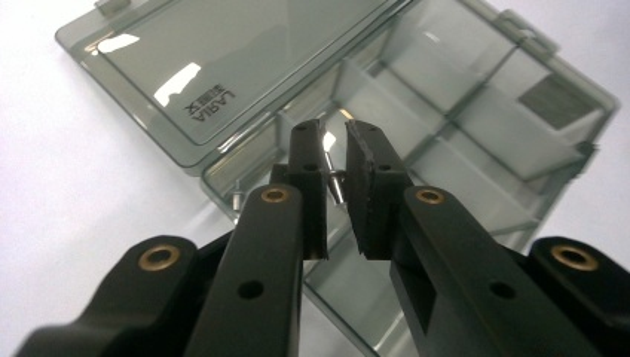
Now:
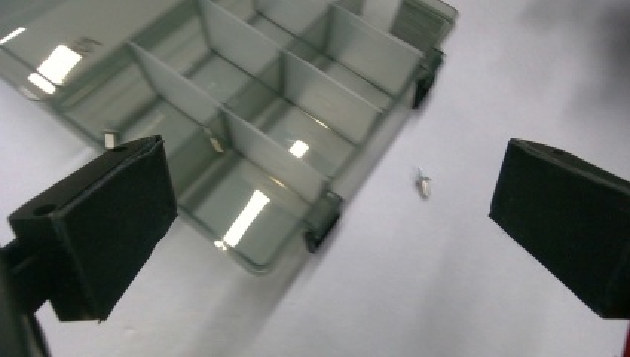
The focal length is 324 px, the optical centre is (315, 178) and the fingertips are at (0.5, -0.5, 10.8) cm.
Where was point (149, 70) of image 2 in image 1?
[282, 130]
